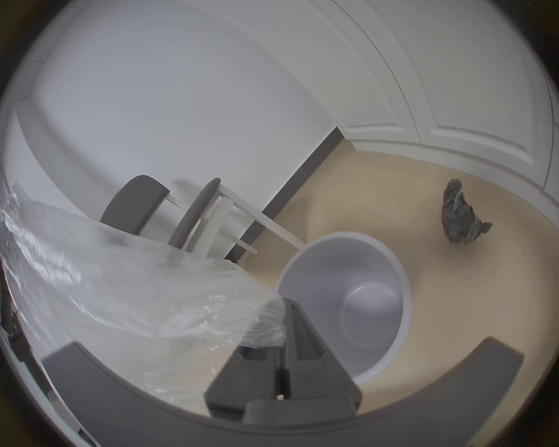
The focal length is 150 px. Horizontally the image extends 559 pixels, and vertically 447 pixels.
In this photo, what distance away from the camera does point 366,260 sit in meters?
0.248

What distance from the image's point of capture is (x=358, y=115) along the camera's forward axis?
1.485 feet

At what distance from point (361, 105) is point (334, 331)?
0.708 metres

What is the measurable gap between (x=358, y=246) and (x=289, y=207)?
706 mm

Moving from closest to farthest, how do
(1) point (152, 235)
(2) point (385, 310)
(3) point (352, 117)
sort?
(2) point (385, 310) → (3) point (352, 117) → (1) point (152, 235)

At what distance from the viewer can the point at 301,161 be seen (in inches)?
33.95

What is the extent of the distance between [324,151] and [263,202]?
19.88 inches

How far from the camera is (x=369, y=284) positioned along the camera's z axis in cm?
34.4

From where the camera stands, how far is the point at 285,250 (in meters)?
0.722

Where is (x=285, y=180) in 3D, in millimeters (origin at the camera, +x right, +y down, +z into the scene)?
(38, -267, 891)

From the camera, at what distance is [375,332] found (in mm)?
276

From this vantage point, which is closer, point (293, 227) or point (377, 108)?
point (377, 108)

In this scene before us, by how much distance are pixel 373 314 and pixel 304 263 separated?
9.41 inches

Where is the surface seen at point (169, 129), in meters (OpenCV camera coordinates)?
(-0.570, -0.492, 0.585)

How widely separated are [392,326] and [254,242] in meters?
0.861

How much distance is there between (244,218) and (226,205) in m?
0.491

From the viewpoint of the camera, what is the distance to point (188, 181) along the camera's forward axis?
738 mm

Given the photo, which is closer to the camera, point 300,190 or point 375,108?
point 375,108

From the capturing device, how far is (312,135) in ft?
2.642

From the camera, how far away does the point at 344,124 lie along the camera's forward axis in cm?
56.9

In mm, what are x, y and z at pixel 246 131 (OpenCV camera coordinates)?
(-175, -490, 708)

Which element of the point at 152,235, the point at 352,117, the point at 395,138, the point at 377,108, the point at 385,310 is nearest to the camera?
the point at 385,310

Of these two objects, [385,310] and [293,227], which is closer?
[385,310]
